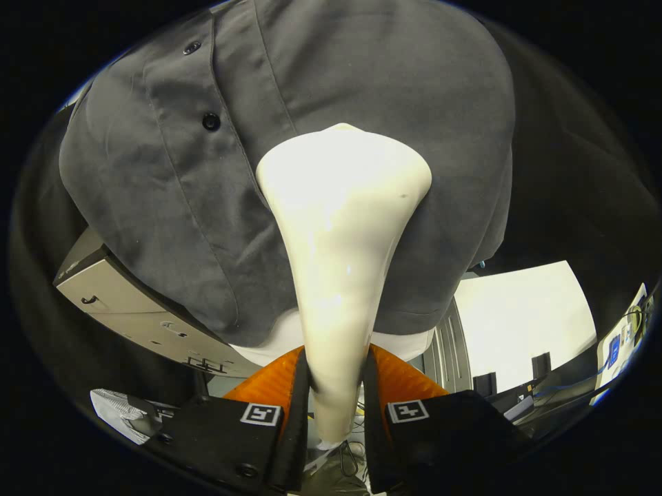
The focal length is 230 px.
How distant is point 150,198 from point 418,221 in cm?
23.6

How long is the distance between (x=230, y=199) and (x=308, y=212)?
0.273ft

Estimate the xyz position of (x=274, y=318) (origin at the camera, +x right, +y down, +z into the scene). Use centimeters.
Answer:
(-7.3, 10.4, 27.1)

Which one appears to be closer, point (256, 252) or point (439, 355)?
point (256, 252)

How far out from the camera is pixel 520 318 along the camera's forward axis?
419mm

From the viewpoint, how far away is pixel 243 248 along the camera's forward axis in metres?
0.196

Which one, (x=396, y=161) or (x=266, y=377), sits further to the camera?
(x=396, y=161)

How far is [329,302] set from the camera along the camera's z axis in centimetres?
11.4

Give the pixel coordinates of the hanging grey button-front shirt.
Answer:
[371,76]

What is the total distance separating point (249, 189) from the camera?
0.517 ft

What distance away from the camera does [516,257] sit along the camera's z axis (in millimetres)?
833

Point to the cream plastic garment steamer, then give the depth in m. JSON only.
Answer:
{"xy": [340, 227], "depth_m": 0.117}

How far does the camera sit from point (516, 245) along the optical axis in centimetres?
80.9

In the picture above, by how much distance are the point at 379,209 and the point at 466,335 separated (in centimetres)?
52.2

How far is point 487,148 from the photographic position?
0.113m

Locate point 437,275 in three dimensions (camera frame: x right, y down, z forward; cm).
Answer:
(10.0, 2.9, 19.4)

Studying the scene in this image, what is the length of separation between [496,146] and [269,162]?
15.9 centimetres

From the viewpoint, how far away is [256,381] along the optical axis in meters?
0.089

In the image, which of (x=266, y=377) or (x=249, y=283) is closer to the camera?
(x=266, y=377)
